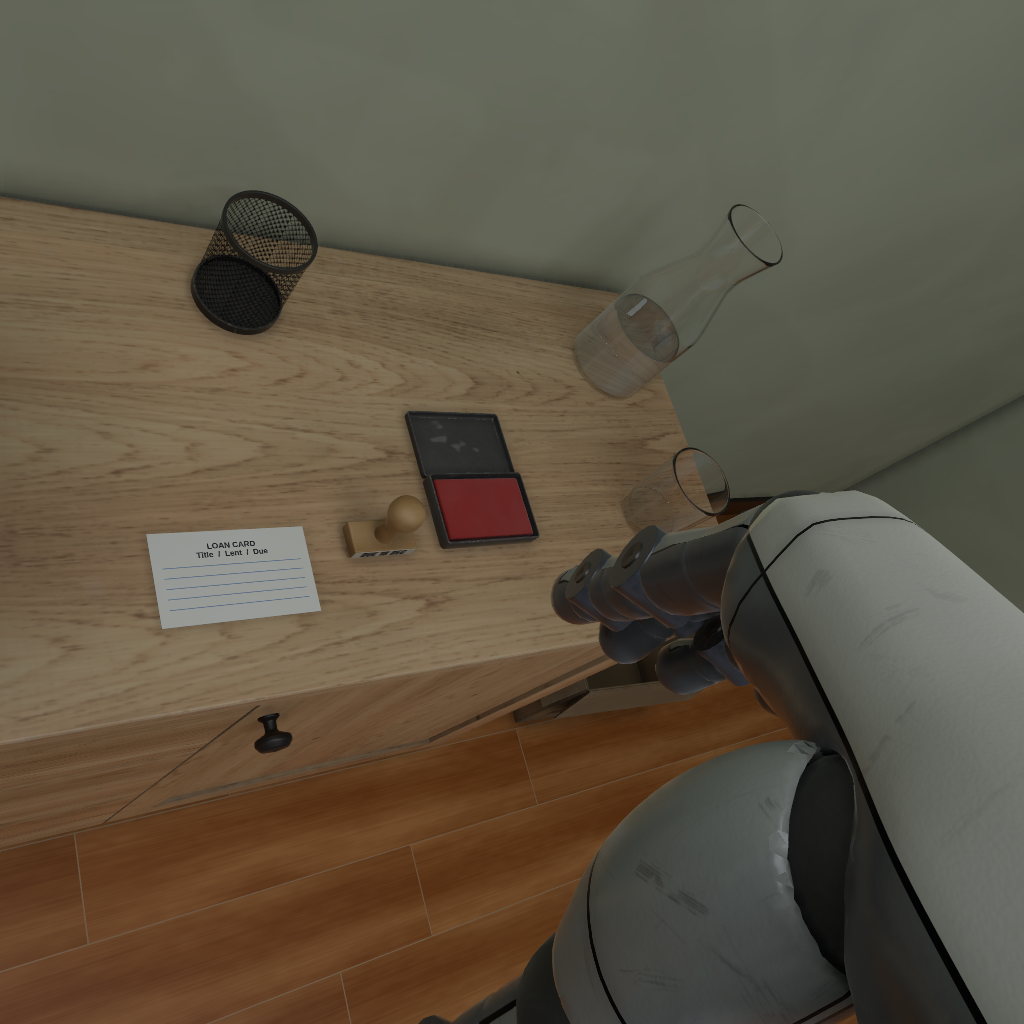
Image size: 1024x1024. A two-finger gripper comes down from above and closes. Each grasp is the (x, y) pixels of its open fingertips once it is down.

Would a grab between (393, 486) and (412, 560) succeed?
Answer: Yes

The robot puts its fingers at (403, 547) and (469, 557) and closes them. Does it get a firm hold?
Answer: No

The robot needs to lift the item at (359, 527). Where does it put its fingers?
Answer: [[361, 517], [430, 530]]

